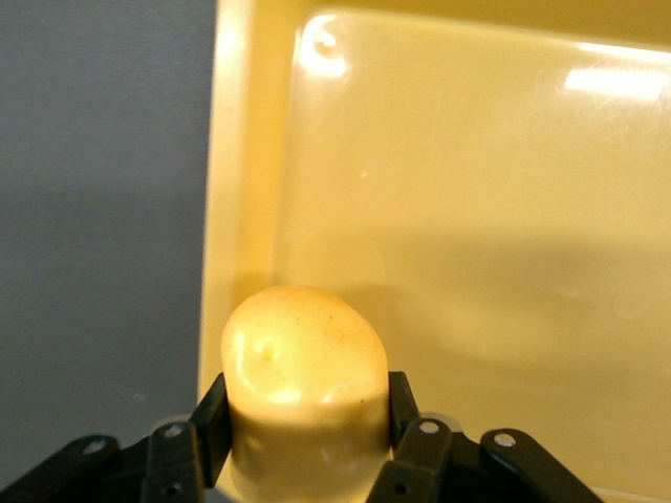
1. Estimate the distance between the camera and the potato at (x=302, y=383).
The potato at (x=302, y=383) sits about 12.5 cm away.
2. Estimate the distance between the camera and point (x=278, y=85).
17.3 cm, roughly.
3. Tell me how far into the scene point (x=158, y=50) sits, measured from the camera.
Maybe 18.5 cm.
4. depth of point (x=353, y=108)
That's 17.9 cm.
5. What is the depth value of point (x=425, y=315)?
I'd say 19.9 cm.
6. Would you say point (x=531, y=69) lies more than 9 cm from where the camera is?
Yes
7. how far away is point (x=526, y=367) from the camera in this shot
20.1 cm, roughly.
8. Tell me if point (x=247, y=106) is nearer to the camera than 9 cm.
No
